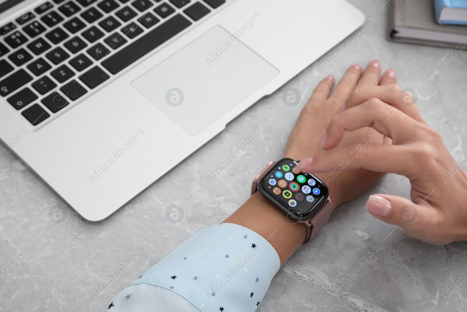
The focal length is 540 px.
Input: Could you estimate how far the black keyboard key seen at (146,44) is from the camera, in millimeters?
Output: 397 mm
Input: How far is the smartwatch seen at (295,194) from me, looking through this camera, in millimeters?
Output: 348 mm
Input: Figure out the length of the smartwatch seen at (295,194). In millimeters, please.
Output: 53 mm
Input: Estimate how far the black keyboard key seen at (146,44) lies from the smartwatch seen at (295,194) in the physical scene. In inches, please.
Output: 6.2 in
